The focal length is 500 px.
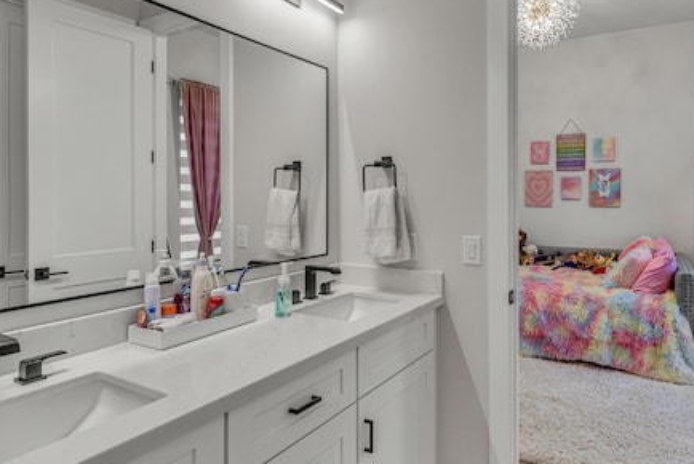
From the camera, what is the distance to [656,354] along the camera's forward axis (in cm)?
321

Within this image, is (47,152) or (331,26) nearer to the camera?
(47,152)

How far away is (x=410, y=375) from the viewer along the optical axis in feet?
6.23

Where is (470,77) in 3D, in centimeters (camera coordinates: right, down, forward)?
(51, -63, 198)

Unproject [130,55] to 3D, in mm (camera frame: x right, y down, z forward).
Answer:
(-651, -537, 1536)

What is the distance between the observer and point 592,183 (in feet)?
15.9

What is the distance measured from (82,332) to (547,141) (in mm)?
4768

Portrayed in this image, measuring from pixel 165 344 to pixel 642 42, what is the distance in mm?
4941

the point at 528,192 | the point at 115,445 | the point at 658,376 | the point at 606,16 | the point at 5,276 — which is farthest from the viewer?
the point at 528,192

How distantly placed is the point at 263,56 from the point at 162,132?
59 cm

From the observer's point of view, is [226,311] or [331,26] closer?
[226,311]

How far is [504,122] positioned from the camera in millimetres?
1897

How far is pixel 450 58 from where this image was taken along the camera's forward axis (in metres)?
2.03

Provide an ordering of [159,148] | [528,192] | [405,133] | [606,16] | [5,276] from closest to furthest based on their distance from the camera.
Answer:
[5,276] < [159,148] < [405,133] < [606,16] < [528,192]

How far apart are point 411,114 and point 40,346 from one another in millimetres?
1556

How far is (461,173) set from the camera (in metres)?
2.04

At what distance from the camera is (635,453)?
239cm

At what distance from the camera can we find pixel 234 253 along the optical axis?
76.3 inches

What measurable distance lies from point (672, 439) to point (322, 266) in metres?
2.00

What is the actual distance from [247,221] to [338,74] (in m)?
0.89

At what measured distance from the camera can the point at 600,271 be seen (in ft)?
14.3

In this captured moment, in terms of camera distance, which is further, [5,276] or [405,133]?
[405,133]

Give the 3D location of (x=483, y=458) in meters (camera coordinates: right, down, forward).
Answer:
(0.56, 0.91, 2.04)
